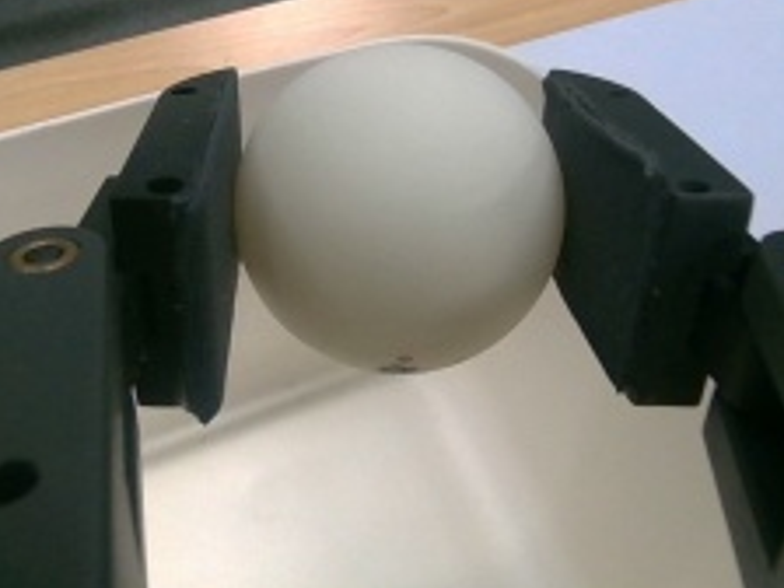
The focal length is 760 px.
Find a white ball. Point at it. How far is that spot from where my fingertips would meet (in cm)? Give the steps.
Where the fingertips would meet: pixel (375, 166), depth ≈ 10.8 cm
White ball: pixel (397, 190), depth ≈ 9.8 cm
Forward = object depth - fingertip depth = 9.8 - 10.8 = -1.0 cm
Right of the fingertips ≈ 0.2 cm
Down from the fingertips ≈ 0.3 cm
Distance = √(forward² + right² + down²) = √((-1.0)² + 0.2² + 0.3²) = 1.1 cm
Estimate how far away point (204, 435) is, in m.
0.273
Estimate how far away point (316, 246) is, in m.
0.098
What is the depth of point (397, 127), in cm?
10.2
